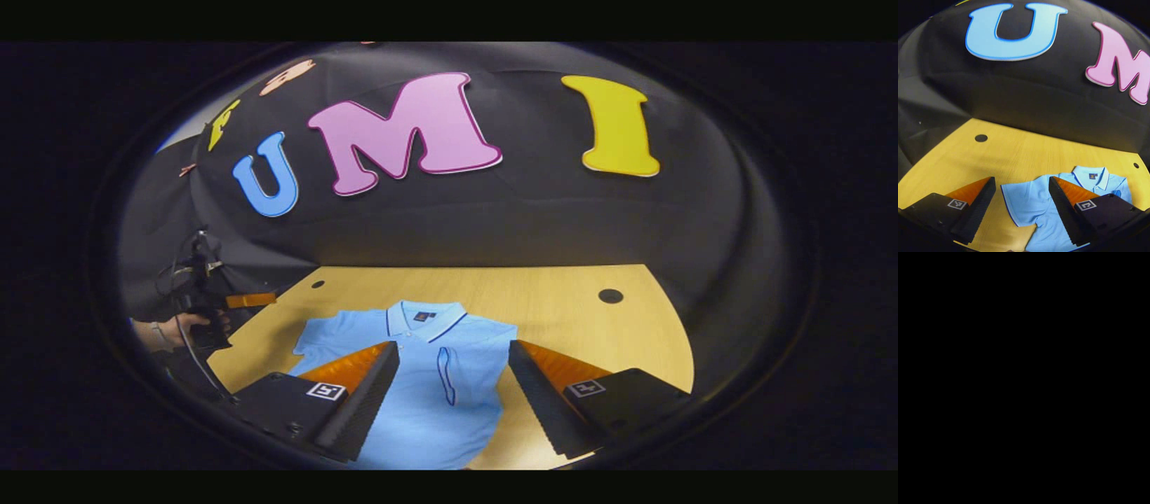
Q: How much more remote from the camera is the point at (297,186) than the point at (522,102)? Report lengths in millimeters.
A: 197 mm farther.
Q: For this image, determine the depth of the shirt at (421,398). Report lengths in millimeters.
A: Around 295 mm.
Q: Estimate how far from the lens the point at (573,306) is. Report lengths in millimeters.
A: Estimated at 433 mm.
